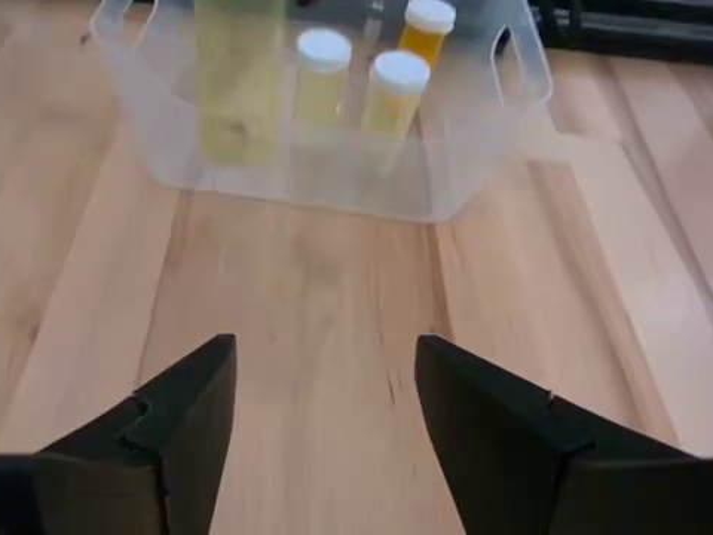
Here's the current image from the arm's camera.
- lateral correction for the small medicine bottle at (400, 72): right
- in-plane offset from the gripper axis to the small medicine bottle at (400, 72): right 4.2 centimeters, up 6.4 centimeters
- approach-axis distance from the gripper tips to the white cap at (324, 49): 15.6 centimeters
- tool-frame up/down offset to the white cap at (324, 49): up 7.4 centimeters
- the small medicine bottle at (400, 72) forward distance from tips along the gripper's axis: 14.6 centimeters
